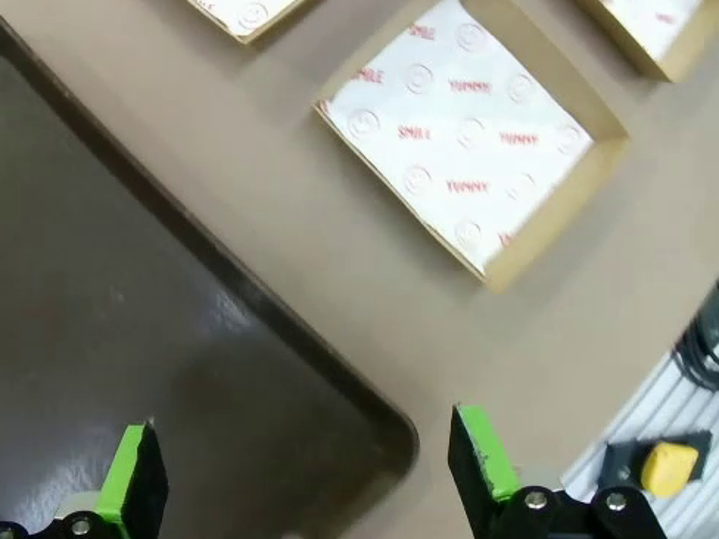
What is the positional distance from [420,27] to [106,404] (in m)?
0.291

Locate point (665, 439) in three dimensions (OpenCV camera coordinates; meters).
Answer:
(0.333, 0.185, 0.493)

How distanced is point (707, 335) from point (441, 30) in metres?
0.429

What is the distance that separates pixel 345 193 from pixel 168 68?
12.7 cm

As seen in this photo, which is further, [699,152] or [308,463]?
[699,152]

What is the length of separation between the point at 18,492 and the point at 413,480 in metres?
0.260

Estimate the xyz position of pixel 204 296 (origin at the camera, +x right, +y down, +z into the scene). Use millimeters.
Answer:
(-86, 15, 288)

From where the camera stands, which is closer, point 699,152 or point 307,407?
point 307,407

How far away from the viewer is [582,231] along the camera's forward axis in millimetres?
317

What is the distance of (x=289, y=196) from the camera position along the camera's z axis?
0.294 m

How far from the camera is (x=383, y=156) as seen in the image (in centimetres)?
29.6

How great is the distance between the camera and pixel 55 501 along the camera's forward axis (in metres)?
0.283

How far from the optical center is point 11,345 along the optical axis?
27.5 centimetres

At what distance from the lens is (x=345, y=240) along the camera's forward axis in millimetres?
299

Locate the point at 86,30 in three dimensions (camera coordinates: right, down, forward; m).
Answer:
(-0.165, -0.146, 0.272)

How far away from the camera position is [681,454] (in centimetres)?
47.0

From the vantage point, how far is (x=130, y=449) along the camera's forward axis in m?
0.119

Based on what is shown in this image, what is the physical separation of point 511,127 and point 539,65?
0.043 m

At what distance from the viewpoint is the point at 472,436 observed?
0.408 ft

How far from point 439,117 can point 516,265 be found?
0.317ft
